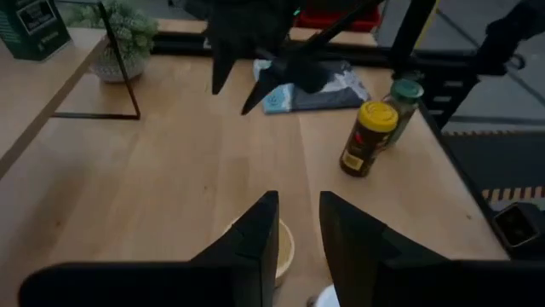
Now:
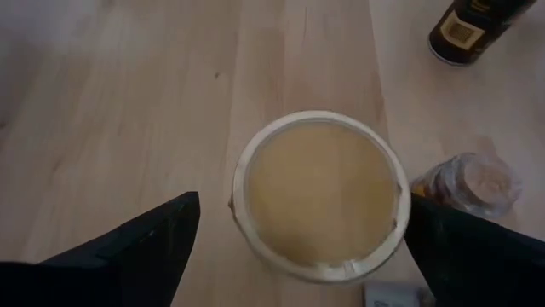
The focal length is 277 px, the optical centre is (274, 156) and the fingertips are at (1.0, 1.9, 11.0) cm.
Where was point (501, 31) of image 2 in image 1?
[372, 160]
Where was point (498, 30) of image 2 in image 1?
[370, 160]
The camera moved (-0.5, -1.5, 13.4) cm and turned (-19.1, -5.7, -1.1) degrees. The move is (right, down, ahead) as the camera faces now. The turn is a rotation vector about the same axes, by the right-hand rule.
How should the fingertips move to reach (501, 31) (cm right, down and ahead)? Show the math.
In image 1: (372, 160)
Lens distortion: small
With the camera's turn undone = (372, 160) rotated by (19.1, 5.7, 1.1) degrees = (412, 65)
Parallax in x = 412 − 501 = -89 px
Pixels from centre = 412 − 274 = 138 px
Depth = (focal length × move right − pixels from centre × move ahead) ÷ parallax = (277 × (-0.5) − 138 × 13.4) ÷ (-89) = (-138.5 − 1849.2) ÷ (-89) = -1987.7 ÷ (-89) = 22.3 cm
Right of the camera ≈ 18.5 cm
Down from the camera ≈ -10.3 cm
From the fingertips = (right, down, depth) − fingertips = (18.5, -10.3, 22.3) − (1.0, 1.9, 11.0) = (17.5, -12.2, 11.3) cm
Between the fingers? no
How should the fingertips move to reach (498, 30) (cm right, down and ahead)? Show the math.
In image 1: (370, 160)
Lens distortion: small
With the camera's turn undone = (370, 160) rotated by (19.1, 5.7, 1.1) degrees = (409, 65)
Parallax in x = 409 − 498 = -89 px
Pixels from centre = 409 − 274 = 135 px
Depth = (focal length × move right − pixels from centre × move ahead) ÷ parallax = (277 × (-0.5) − 135 × 13.4) ÷ (-89) = (-138.5 − 1809) ÷ (-89) = -1947.5 ÷ (-89) = 21.9 cm
Right of the camera ≈ 18.0 cm
Down from the camera ≈ -10.1 cm
From the fingertips = (right, down, depth) − fingertips = (18.0, -10.1, 21.9) − (1.0, 1.9, 11.0) = (17.0, -12.0, 10.9) cm
Between the fingers? no
